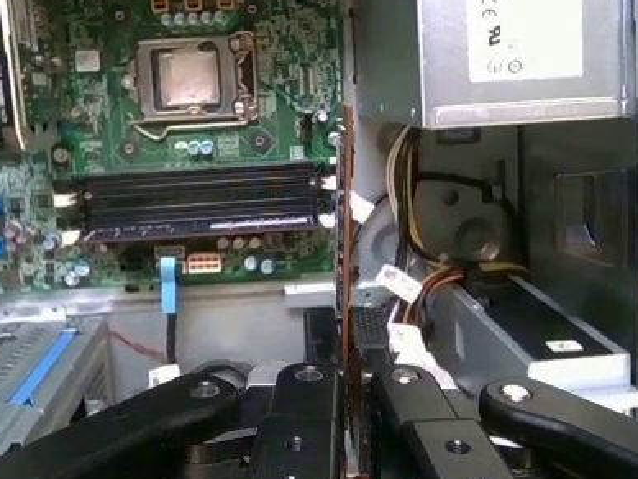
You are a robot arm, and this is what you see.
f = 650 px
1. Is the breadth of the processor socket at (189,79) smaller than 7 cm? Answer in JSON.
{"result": true}
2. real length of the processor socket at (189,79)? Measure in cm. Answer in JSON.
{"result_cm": 6.7}
